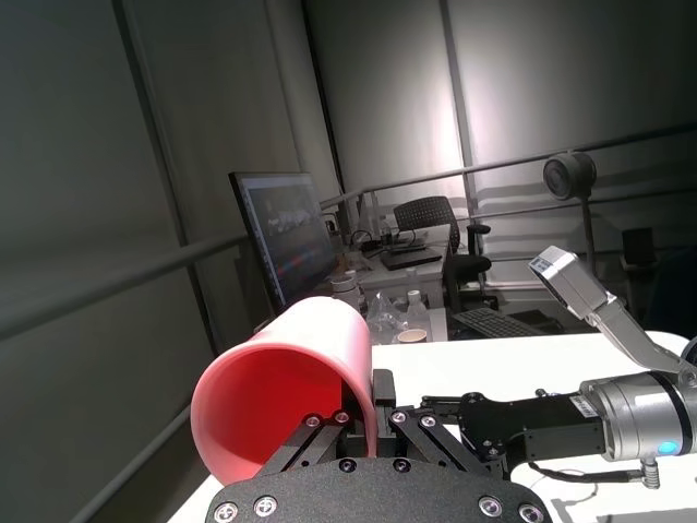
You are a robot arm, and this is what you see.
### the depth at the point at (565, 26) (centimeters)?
263.7 centimeters.

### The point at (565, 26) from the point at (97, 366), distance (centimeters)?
305.8 centimeters.

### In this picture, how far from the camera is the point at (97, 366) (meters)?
0.985 meters.

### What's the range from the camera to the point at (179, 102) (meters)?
1.491 meters.

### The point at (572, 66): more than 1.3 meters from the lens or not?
Yes.

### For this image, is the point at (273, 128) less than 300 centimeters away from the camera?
Yes.

